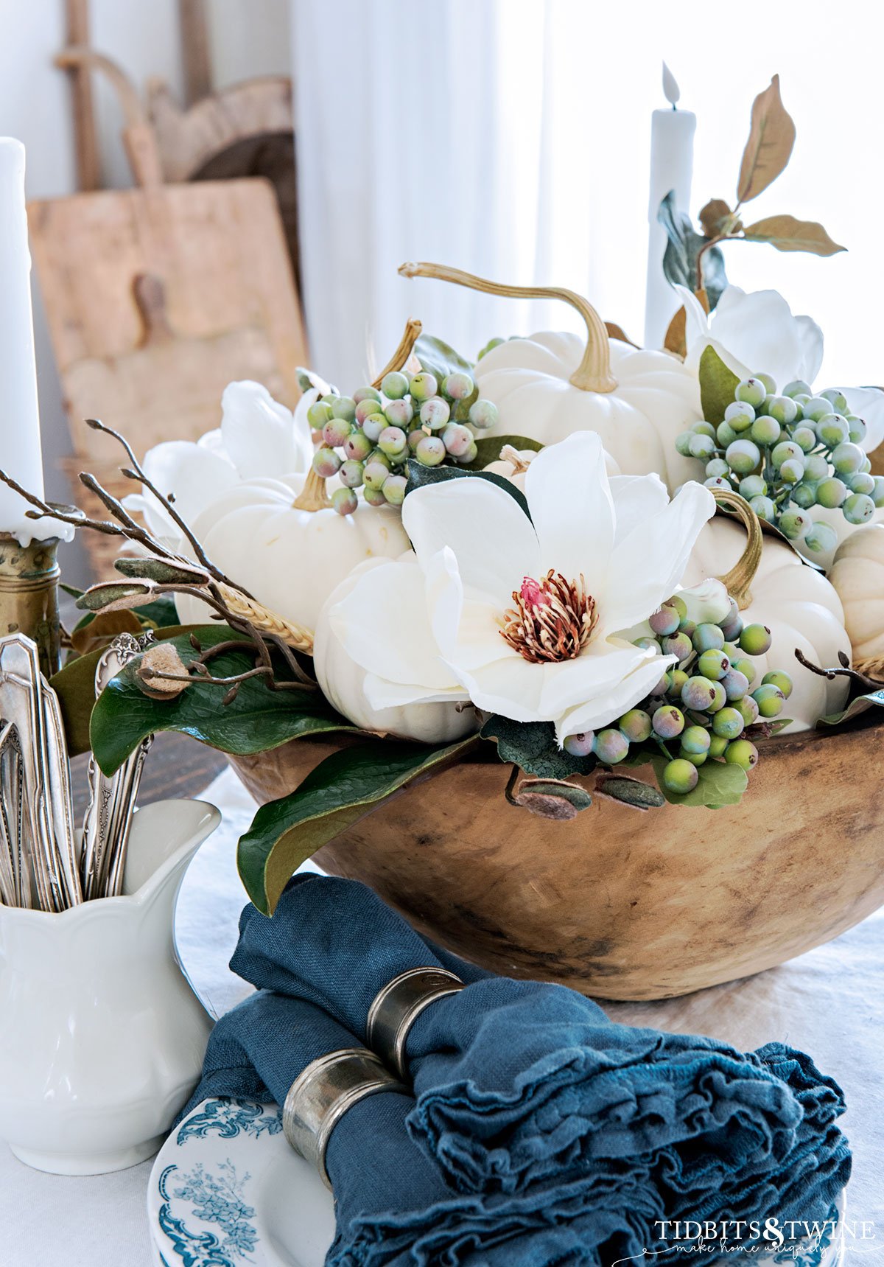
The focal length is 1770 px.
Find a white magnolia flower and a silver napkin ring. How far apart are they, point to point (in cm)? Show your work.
White magnolia flower: pixel (523, 592), depth ≈ 63.6 cm
Silver napkin ring: pixel (331, 1100), depth ≈ 61.6 cm
Offset across the image ≈ 19.0 cm
Depth offset = 63.6 − 61.6 = 2.0 cm
Total distance = √(offset across the image² + depth offset²) = √(19.0² + 2.0²) = 19.1 cm
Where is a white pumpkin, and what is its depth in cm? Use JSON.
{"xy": [584, 385], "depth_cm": 76.2}
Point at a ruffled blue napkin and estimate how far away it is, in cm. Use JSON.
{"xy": [560, 1073], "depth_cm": 56.5}
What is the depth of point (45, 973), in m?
0.647
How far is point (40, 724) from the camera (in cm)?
64.6
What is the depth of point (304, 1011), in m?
0.659
